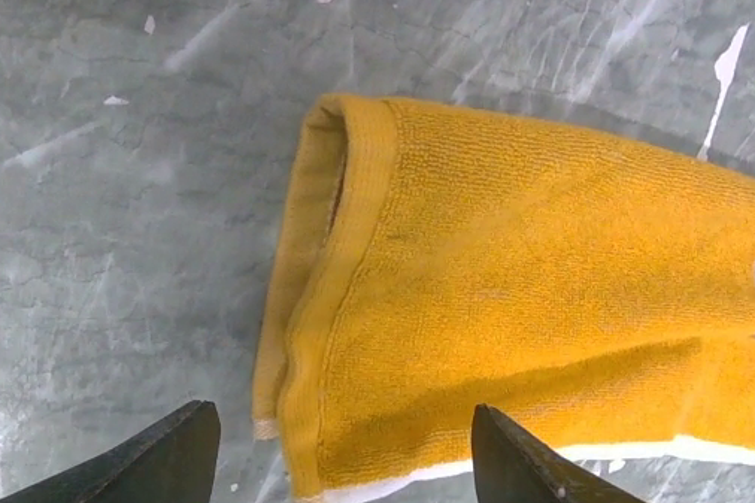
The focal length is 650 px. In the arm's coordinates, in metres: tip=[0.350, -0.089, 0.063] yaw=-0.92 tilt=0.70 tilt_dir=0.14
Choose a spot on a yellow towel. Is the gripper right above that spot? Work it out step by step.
Yellow towel: at (531, 267)
Spot straight below the gripper: (287, 352)
Gap right in the picture ≈ 0.081 m
Gap up in the picture ≈ 0.022 m
Picture right, in the arm's axes = (cos(yaw), sin(yaw)) = (cos(-0.92), sin(-0.92)) = (0.606, -0.796)
Picture up, in the arm's axes = (-sin(yaw), cos(yaw)) = (0.796, 0.606)
Move = gap right * picture right + gap up * picture up = 0.081 * (0.606, -0.796) + 0.022 * (0.796, 0.606) = (0.067, -0.051) m
Target = tip + move = (0.350, -0.089) + (0.067, -0.051) = (0.417, -0.140) m
Length of the move = sqrt(0.067^2 + (-0.051)^2) = 0.084 m
Lined up (within 0.02 m)? 0.084 >= 0.02, so no
